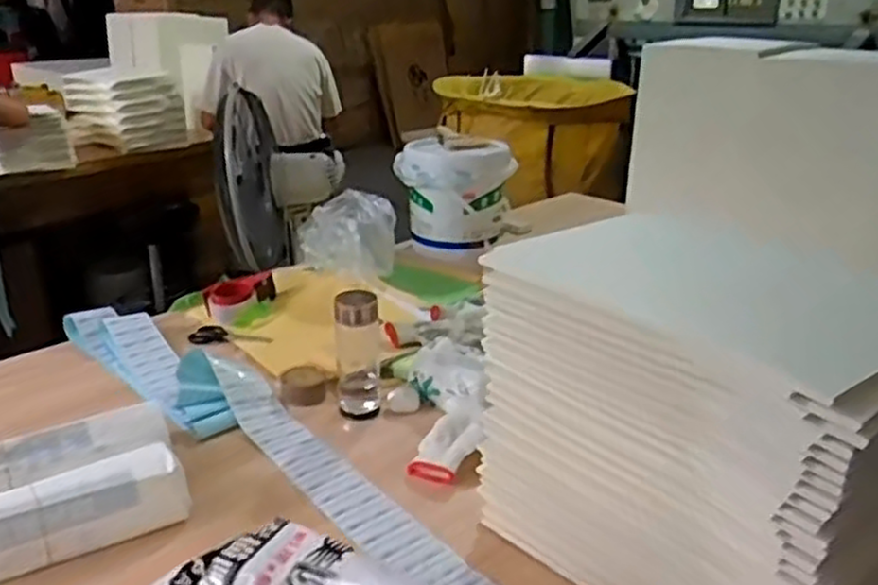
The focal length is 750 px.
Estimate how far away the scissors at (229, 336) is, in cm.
139.3
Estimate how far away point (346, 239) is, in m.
1.488
